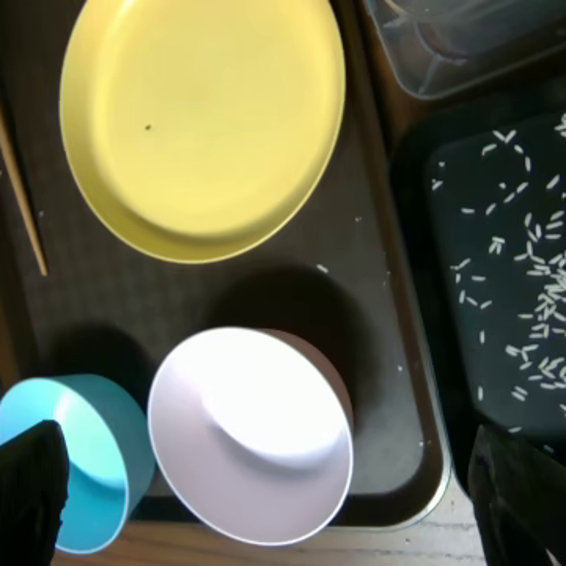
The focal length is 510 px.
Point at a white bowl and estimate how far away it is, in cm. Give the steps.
Position in the image: (247, 414)
Edge pixels: (153, 443), (349, 429)
Apparent span = √((349 − 153)² + (443 − 429)²) = 196 px
True span ≈ 11.2 cm
Distance from the camera = focal length × true span / apparent span = 510 × 11.2 / 196 = 29.1 cm
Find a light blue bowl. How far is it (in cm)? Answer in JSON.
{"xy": [84, 401], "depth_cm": 31.2}
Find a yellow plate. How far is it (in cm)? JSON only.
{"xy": [202, 79], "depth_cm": 30.0}
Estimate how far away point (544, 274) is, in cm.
24.1
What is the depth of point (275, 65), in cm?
27.9
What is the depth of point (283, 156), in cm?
28.4
